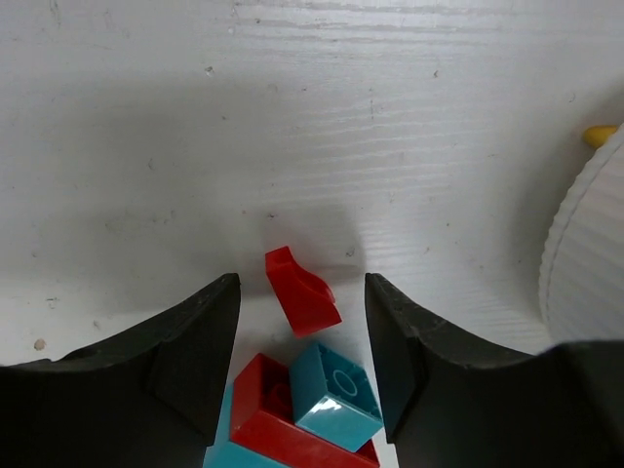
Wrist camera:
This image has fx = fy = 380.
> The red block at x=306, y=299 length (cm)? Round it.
approx. 3 centimetres
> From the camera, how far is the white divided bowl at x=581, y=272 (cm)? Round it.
approx. 12 centimetres
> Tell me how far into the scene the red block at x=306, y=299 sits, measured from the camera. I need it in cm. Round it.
approx. 14 centimetres
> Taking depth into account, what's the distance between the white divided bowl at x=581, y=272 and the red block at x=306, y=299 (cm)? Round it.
approx. 9 centimetres
